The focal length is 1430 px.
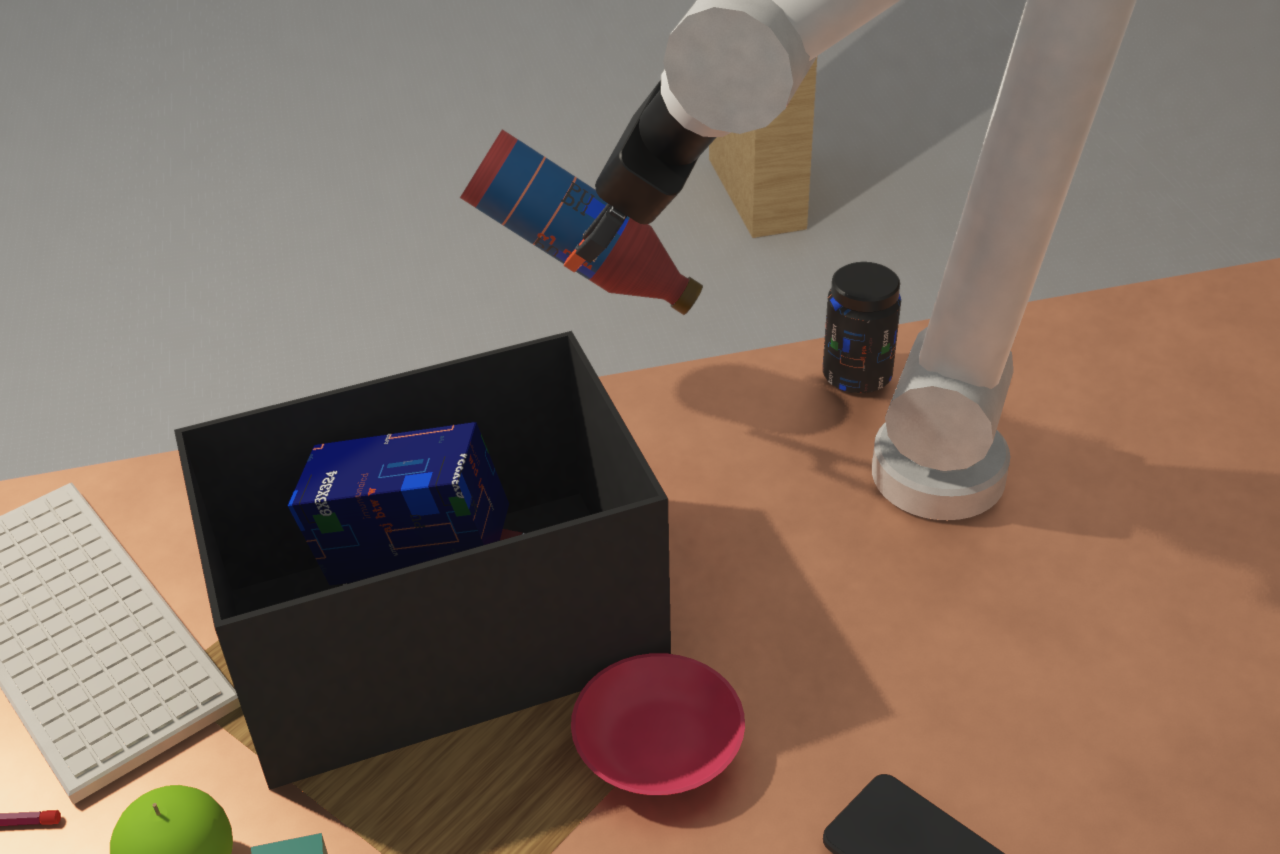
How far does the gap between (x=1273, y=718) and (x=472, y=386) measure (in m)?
0.63

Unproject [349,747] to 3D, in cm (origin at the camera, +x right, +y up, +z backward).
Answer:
(-20.2, -22.3, -99.2)

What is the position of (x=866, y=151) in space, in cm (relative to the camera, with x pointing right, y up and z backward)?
(54.3, 66.0, -342.3)

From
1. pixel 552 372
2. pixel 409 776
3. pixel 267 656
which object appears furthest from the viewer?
pixel 552 372

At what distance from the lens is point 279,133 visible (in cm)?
356.4

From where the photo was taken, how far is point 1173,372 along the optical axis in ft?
4.28

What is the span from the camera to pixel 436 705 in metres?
1.00

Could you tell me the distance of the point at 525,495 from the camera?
1178 mm

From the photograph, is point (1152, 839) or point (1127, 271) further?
point (1127, 271)

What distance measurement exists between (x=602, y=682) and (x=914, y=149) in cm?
263.5

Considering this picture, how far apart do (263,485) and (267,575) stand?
9.4cm

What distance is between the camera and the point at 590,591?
0.98 m

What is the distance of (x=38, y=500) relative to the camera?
1.20 meters

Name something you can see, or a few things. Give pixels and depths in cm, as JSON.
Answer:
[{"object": "box", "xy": [398, 501], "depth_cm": 98.6}, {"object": "bowl", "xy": [658, 724], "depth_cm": 101.7}]

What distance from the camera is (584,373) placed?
3.510 ft

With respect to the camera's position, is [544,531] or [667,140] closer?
[544,531]

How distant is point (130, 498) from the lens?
3.985 feet

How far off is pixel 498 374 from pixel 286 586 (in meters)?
0.24
